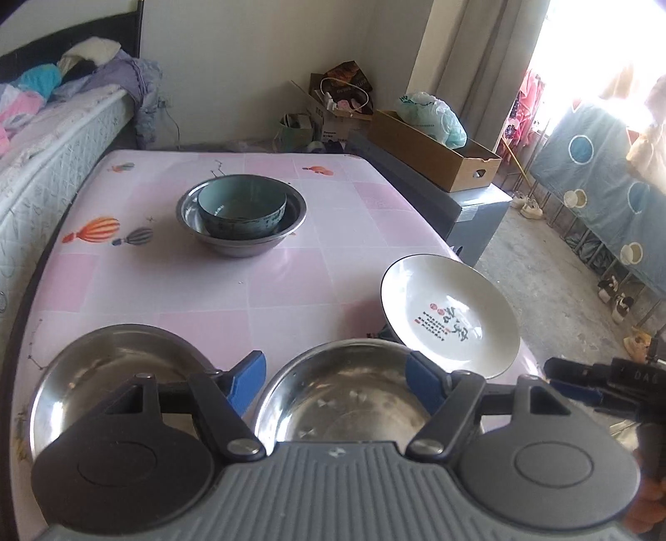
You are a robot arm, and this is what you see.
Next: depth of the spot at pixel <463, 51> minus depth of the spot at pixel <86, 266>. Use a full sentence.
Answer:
The spot at pixel <463, 51> sits deeper in the scene than the spot at pixel <86, 266>, by 73.3 centimetres.
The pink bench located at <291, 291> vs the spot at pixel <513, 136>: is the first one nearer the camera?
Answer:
yes
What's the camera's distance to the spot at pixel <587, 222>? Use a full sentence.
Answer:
The z-distance from the camera to the spot at pixel <587, 222> is 153.5 centimetres.
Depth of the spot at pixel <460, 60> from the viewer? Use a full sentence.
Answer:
The photo places the spot at pixel <460, 60> at a depth of 106.7 centimetres.
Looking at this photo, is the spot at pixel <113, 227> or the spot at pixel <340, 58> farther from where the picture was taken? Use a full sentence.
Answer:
For the spot at pixel <113, 227> versus the spot at pixel <340, 58>, the deeper object is the spot at pixel <340, 58>.
